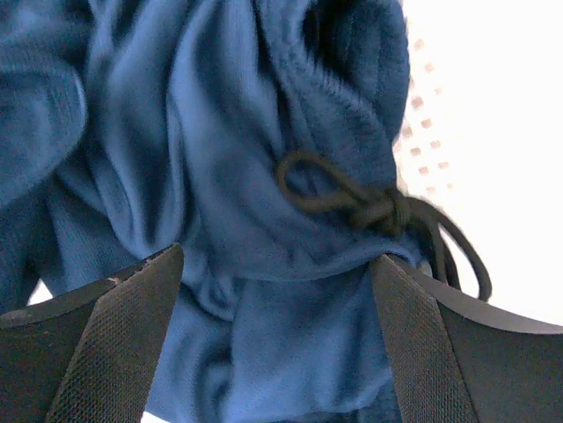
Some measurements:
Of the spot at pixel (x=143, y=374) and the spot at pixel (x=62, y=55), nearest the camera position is the spot at pixel (x=143, y=374).
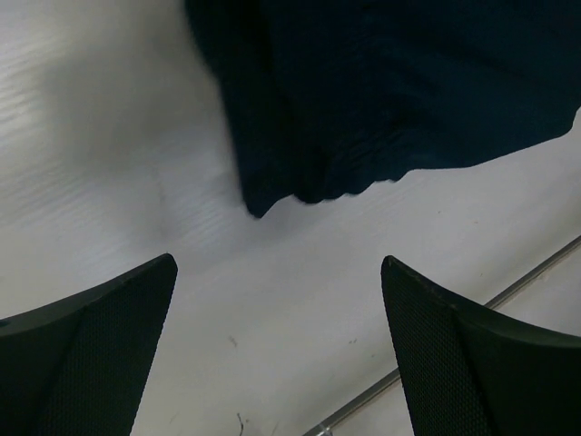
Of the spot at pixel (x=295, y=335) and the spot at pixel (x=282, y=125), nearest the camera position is the spot at pixel (x=282, y=125).
